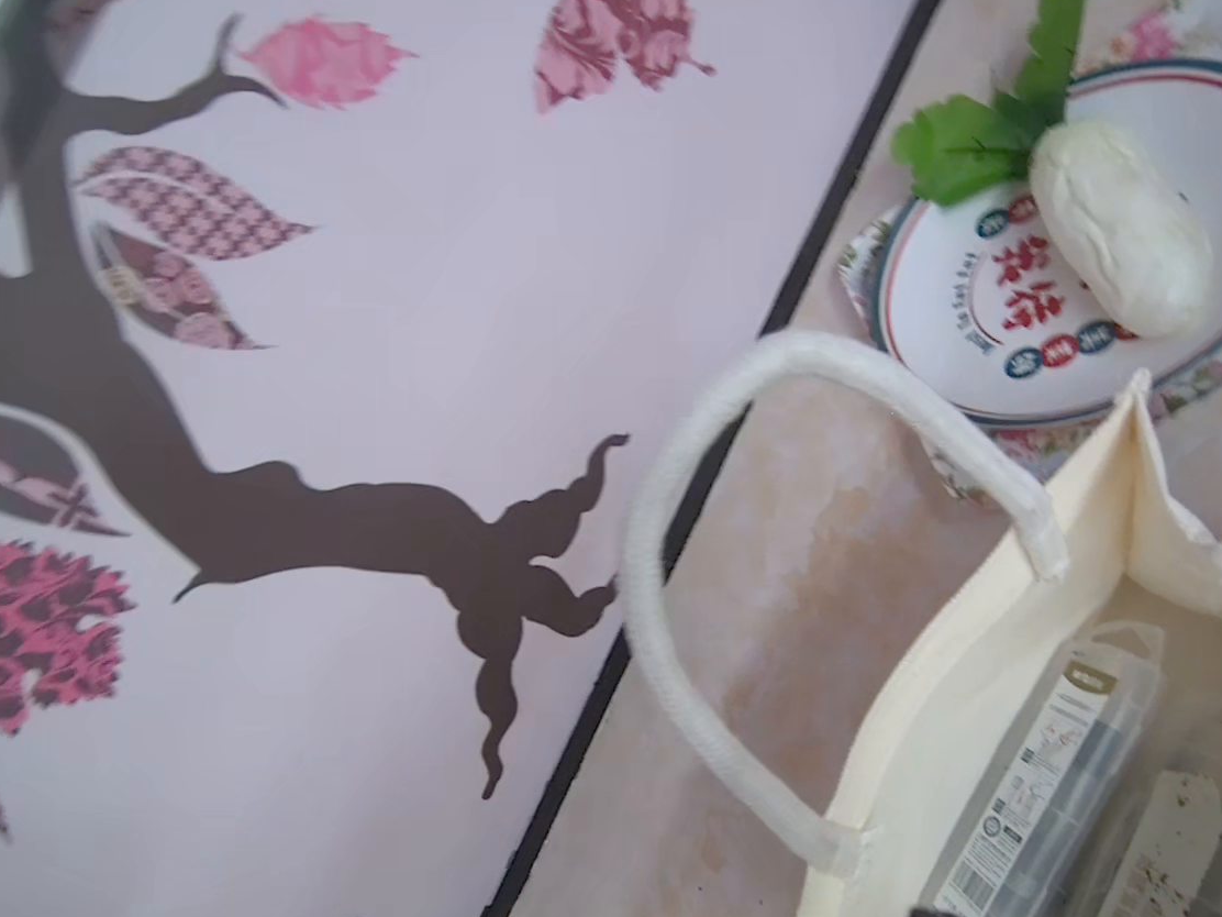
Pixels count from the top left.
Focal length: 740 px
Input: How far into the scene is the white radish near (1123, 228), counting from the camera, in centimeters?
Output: 33.4 cm
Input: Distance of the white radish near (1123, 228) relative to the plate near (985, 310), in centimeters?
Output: 8.2 cm
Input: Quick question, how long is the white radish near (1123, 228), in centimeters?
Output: 12.3 cm
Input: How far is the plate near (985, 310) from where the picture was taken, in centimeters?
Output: 41.1 cm
